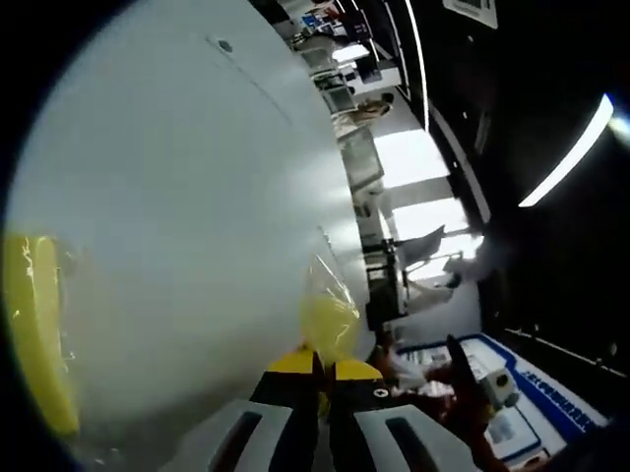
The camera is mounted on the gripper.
pixel 205,96 depth from viewpoint: 16 cm
pixel 461,206 camera distance: 365 cm
pixel 255,304 depth (from camera): 20 cm
